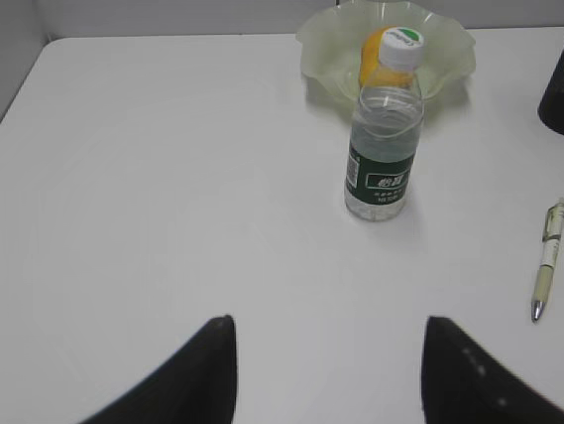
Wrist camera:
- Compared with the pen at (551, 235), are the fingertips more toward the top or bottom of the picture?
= Bottom.
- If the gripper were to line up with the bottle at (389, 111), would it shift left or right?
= right
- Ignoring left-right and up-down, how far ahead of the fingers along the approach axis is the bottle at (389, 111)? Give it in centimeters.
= 27.4
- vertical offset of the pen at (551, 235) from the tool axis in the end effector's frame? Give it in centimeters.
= down by 9.1
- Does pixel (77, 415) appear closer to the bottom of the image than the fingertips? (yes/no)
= Yes.
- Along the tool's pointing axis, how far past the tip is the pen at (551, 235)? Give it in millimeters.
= 299
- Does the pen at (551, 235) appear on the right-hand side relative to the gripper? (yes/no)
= Yes.
